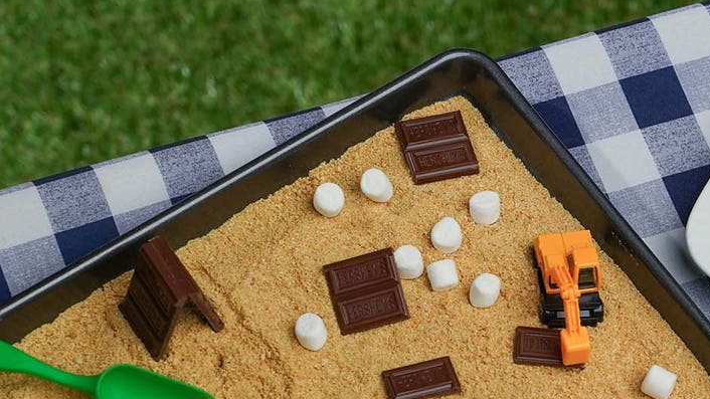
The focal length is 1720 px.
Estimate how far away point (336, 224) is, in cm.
86.3
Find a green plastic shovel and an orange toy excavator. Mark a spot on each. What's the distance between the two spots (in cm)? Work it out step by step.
Green plastic shovel: at (105, 386), depth ~ 80.6 cm
Orange toy excavator: at (569, 289), depth ~ 83.8 cm
Offset across the image ~ 22.2 cm
Depth offset = 83.8 - 80.6 = 3.2 cm
Total distance = sqrt(offset across the image**2 + depth offset**2) = sqrt(22.2**2 + 3.2**2) = 22.4 cm
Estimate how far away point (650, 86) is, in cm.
93.8
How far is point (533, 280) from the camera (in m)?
0.865
